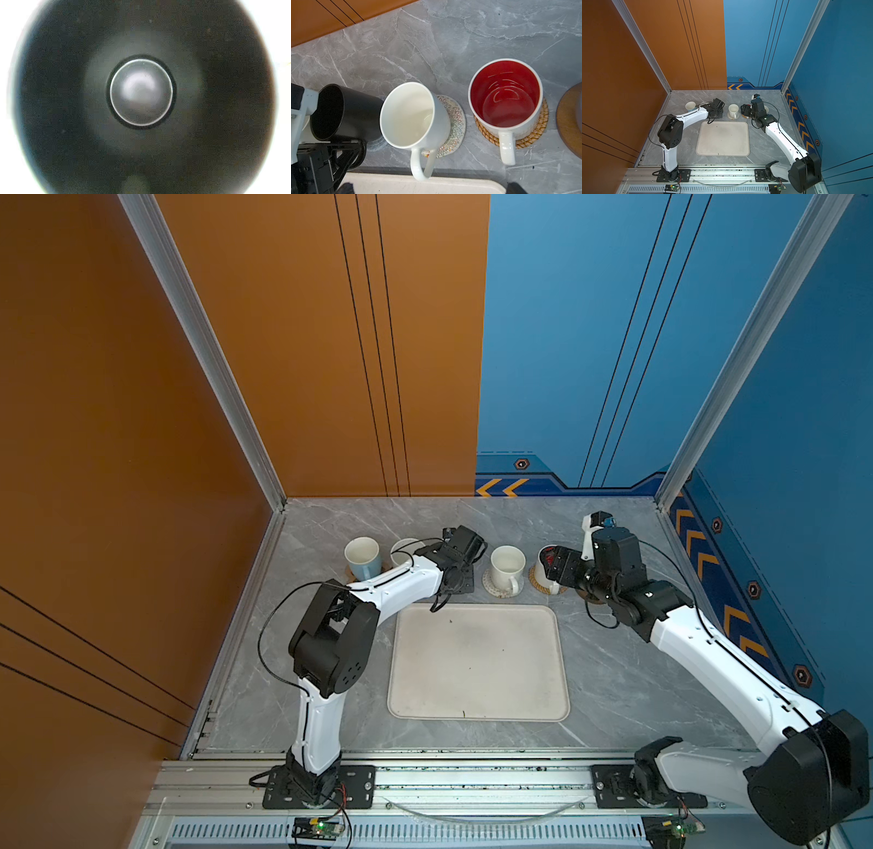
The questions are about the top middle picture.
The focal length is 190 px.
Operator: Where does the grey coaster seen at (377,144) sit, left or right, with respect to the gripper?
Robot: Left, that's it.
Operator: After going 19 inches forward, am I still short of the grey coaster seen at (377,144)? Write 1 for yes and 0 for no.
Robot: 0
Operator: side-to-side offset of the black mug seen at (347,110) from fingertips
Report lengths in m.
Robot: 0.124 metres to the left.
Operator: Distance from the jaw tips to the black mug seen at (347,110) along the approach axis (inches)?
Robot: Still 6.9 inches.
